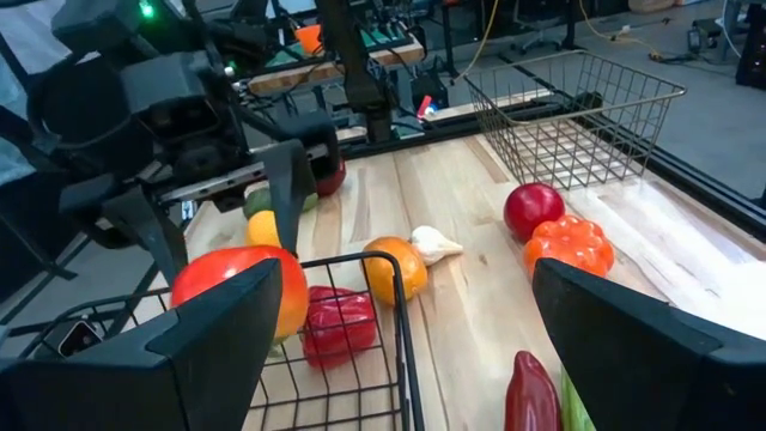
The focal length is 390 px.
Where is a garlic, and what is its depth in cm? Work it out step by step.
Location: (435, 247)
Endpoints: (424, 226), (444, 257)
Size in the image = √((444 − 424)² + (257 − 226)²) = 37 px
Actual size ≈ 4.3 cm
Depth = focal length × actual size ÷ size in the image = 390 × 4.3 ÷ 37 = 45.3 cm
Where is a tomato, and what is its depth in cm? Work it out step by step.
Location: (533, 202)
Endpoints: (506, 225), (555, 190)
Size in the image = √((555 − 506)² + (225 − 190)²) = 60 px
Actual size ≈ 6.7 cm
Depth = focal length × actual size ÷ size in the image = 390 × 6.7 ÷ 60 = 43.5 cm
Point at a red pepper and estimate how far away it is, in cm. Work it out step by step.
Location: (533, 411)
Endpoints: (508, 390), (554, 390)
Size in the image = 554 − 508 = 46 px
Actual size ≈ 3.2 cm
Depth = focal length × actual size ÷ size in the image = 390 × 3.2 ÷ 46 = 27.1 cm
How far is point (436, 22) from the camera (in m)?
3.978
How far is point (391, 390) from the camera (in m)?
0.334
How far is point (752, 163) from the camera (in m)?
1.875
